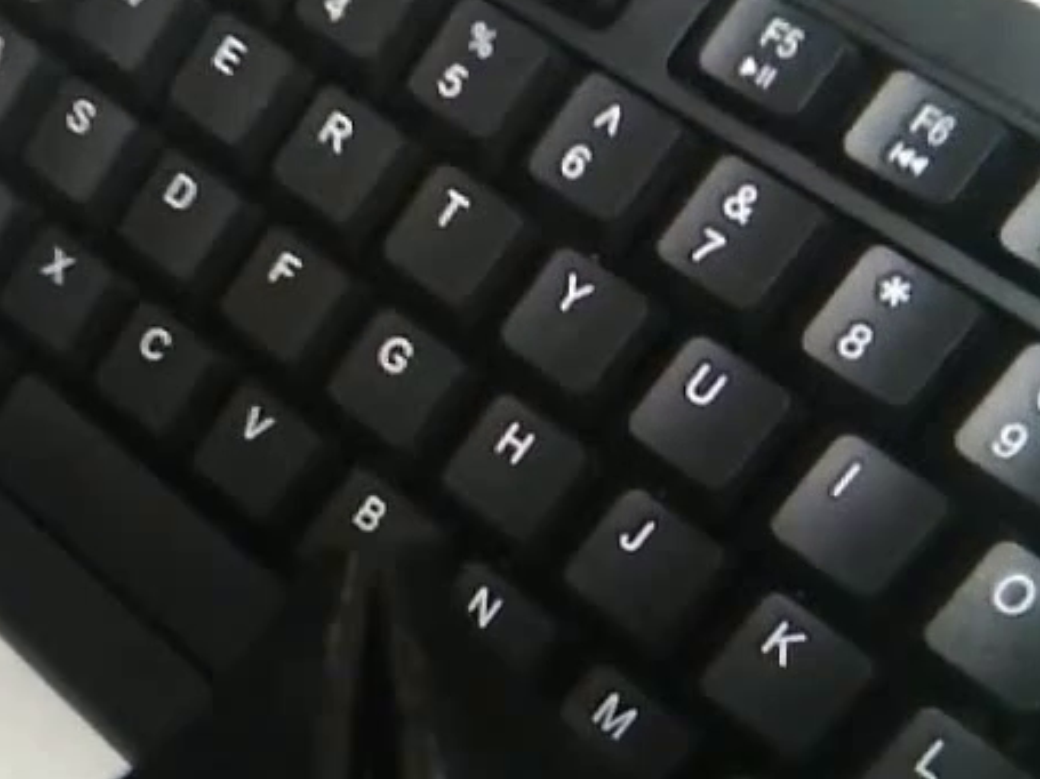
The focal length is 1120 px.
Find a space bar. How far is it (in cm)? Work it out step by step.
Position in the image: (120, 503)
Opposite edges: (1, 413), (245, 627)
Apparent size = √((245 − 1)² + (627 − 413)²) = 325 px
True size ≈ 4.8 cm
Distance from the camera = focal length × true size ÷ apparent size = 1120 × 4.8 ÷ 325 = 16.5 cm
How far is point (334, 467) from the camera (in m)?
0.148
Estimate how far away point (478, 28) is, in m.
0.144
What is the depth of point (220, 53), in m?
0.155
